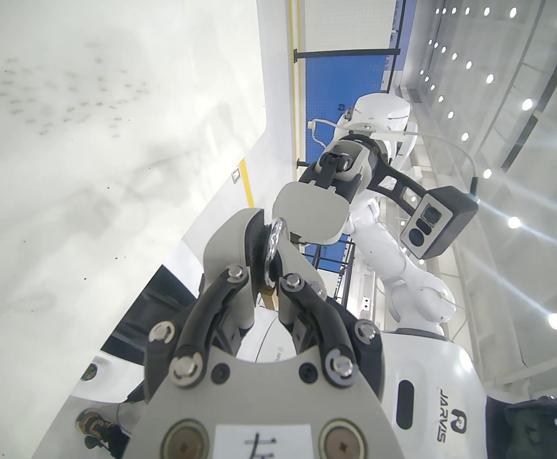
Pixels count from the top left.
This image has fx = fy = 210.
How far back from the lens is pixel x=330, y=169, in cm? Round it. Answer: about 17 cm
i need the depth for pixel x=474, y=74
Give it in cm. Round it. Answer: about 451 cm
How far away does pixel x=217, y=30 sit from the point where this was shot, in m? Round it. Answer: about 0.33 m
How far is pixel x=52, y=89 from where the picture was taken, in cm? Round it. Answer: about 16 cm
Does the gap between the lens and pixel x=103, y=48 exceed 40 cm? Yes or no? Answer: no
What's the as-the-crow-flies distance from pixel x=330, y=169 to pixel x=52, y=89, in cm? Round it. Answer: about 25 cm
